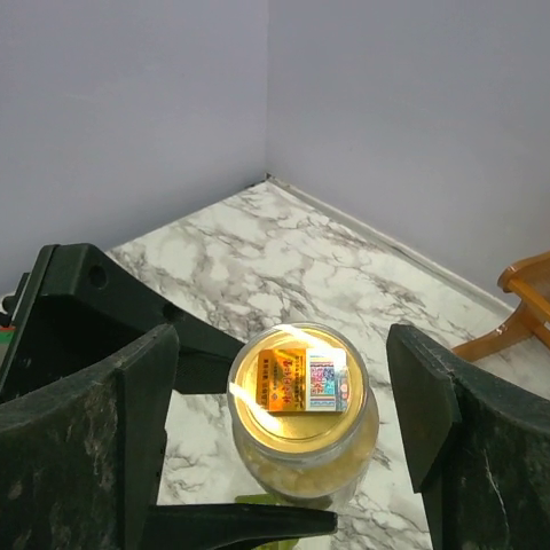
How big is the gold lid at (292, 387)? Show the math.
Physical size ≈ 3.9 cm
Opposite edges: (229, 383), (366, 393)
Apparent size = √((366 − 229)² + (393 − 383)²) = 137 px
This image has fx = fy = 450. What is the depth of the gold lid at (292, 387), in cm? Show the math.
Depth = focal length × physical size ÷ apparent size = 450 × 3.9 ÷ 137 = 12.8 cm
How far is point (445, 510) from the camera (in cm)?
9.3
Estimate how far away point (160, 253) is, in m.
0.746
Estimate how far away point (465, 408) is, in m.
0.085
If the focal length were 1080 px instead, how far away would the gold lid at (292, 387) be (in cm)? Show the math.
Depth = focal length × physical size ÷ apparent size = 1080 × 3.9 ÷ 137 = 30.7 cm
